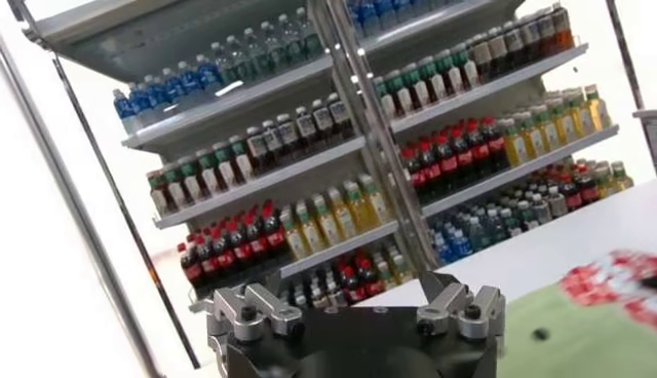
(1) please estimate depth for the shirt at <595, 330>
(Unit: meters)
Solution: Roughly 0.343 m
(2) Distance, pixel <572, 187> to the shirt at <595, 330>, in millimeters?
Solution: Roughly 1262 mm
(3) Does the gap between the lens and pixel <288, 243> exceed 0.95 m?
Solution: Yes
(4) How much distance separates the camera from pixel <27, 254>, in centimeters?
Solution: Roughly 189.8 cm
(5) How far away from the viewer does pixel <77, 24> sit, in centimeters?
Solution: Roughly 113.0 cm
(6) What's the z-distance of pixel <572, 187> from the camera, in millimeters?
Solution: Roughly 1366 mm
